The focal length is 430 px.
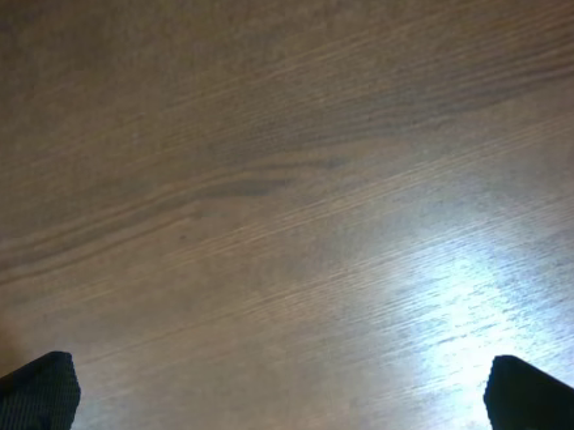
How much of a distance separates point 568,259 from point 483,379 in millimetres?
110

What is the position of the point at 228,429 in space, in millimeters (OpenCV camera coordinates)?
(-45, 164, 320)

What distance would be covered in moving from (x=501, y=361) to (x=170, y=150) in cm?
22.8

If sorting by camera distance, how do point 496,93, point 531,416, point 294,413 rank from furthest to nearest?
point 294,413, point 496,93, point 531,416

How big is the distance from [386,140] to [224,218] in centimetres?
11.8

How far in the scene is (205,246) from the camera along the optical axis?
0.286 m

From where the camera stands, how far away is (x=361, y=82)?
0.269m

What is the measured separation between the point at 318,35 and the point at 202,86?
78mm

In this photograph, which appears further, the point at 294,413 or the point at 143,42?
the point at 294,413

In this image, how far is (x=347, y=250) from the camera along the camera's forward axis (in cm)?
29.3

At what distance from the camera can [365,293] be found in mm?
301

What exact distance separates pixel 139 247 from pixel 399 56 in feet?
0.685

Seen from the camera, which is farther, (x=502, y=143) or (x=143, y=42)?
(x=502, y=143)

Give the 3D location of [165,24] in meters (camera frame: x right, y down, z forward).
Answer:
(-0.073, -0.114, 0.254)

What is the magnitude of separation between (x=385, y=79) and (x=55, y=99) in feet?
0.673

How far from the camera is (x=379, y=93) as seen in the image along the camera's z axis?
0.271 metres

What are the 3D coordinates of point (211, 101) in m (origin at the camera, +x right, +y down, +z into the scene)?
(-0.047, -0.071, 0.265)

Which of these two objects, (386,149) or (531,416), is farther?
(386,149)

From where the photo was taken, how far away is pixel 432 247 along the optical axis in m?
0.297

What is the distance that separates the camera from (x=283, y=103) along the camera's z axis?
268mm

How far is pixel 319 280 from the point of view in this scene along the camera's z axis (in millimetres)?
297

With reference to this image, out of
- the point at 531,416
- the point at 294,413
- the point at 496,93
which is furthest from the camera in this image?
the point at 294,413

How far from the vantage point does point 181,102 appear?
10.40 inches
